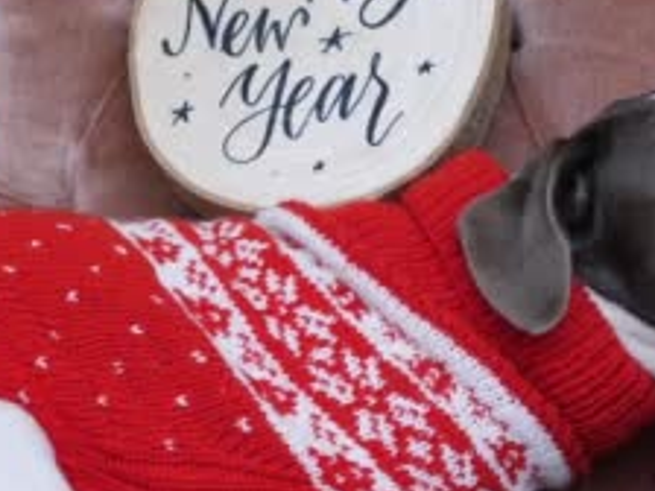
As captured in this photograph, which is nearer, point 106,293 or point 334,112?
point 106,293

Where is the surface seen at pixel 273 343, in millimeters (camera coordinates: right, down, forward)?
(-40, 72, 1252)

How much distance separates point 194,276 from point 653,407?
14.2 inches

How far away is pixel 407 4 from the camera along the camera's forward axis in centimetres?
150

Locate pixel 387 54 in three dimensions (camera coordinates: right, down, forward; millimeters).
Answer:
(52, -167, 1498)

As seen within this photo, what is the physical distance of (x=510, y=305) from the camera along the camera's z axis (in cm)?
122

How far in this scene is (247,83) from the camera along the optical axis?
153cm

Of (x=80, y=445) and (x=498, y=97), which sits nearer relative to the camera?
(x=80, y=445)

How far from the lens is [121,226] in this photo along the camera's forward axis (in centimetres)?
135

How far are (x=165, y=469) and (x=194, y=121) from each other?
0.43m

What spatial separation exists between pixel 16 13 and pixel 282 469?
2.05 feet

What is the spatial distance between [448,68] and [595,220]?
0.74 ft

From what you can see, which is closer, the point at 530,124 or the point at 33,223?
the point at 33,223

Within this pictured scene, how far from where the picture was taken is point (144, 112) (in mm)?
1553

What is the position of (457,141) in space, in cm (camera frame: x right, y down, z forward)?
(11, -9, 147)

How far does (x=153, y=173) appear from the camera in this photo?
162cm

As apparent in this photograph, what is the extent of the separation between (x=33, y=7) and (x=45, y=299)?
493mm

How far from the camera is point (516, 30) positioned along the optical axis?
1.57 metres

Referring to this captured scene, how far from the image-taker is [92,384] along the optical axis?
1.20m

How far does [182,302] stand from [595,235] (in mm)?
323

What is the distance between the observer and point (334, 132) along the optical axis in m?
1.50
